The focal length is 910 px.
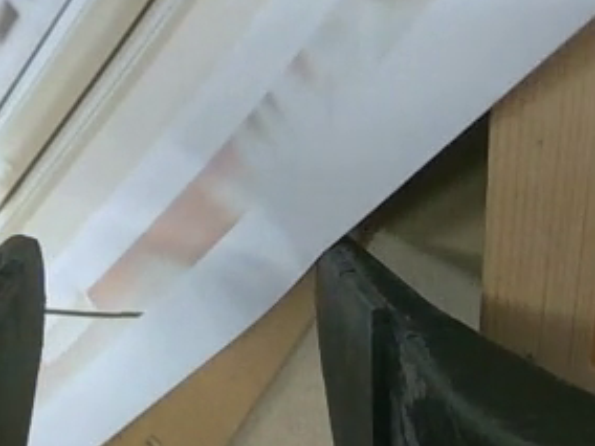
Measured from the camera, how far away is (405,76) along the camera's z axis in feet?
0.470

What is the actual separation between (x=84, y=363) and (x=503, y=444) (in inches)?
5.97

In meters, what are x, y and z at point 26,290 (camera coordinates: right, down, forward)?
(-0.038, 0.009, 0.126)

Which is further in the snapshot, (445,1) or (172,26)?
(172,26)

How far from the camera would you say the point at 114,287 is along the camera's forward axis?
0.632 feet

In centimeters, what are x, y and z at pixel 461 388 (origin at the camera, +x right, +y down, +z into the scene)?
(1.5, 1.5, 8.9)

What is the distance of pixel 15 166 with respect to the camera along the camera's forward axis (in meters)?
0.193

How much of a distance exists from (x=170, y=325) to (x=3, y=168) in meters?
0.051

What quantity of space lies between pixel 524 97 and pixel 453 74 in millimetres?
14

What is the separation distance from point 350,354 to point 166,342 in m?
0.080

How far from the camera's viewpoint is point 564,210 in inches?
5.08

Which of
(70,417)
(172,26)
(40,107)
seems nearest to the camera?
(172,26)

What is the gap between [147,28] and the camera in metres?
0.162

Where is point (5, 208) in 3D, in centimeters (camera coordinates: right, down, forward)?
(-6.6, -0.3, 20.0)

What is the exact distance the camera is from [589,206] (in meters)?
0.127

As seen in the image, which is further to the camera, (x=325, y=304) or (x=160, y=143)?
(x=160, y=143)

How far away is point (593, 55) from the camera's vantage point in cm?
12.3

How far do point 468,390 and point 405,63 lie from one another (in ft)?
0.222

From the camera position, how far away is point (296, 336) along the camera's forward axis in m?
0.176

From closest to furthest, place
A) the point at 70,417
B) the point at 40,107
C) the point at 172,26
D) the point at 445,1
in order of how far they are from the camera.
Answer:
the point at 445,1
the point at 172,26
the point at 40,107
the point at 70,417

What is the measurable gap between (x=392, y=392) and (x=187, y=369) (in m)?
0.100

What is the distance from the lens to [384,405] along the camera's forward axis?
4.03 inches

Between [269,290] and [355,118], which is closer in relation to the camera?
[355,118]
